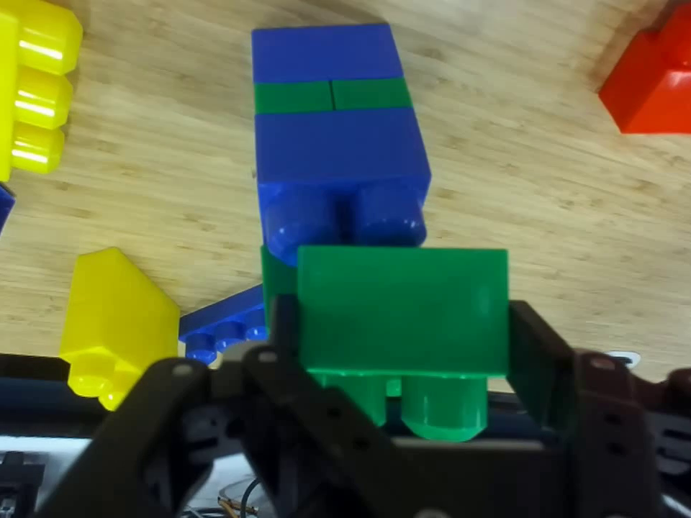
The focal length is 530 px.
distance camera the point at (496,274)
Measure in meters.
0.159 m
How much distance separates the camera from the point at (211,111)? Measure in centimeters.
27.5 cm
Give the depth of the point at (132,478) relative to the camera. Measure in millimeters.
81 mm
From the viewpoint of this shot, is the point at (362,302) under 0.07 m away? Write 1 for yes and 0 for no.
0
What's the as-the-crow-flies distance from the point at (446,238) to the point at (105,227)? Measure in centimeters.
23.9 cm
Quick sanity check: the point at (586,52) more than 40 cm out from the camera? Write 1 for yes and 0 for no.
0
